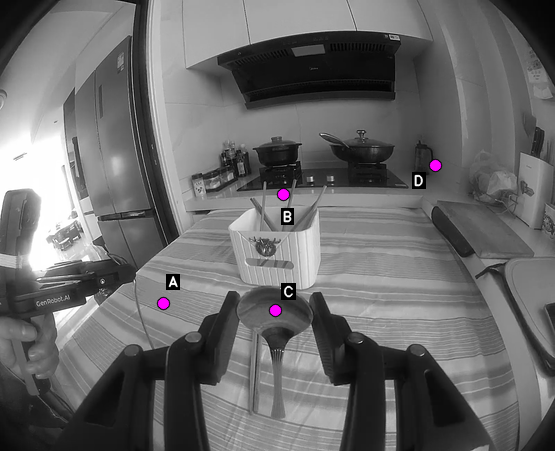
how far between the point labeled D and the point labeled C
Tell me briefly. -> About 119 cm, straight-line.
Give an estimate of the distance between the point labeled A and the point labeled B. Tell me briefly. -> ~57 cm
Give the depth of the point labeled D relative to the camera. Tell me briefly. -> 83 cm.
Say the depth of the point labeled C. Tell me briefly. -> Close to 11 cm.
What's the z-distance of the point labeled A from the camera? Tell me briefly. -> It's about 41 cm away.
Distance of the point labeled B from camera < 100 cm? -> Yes.
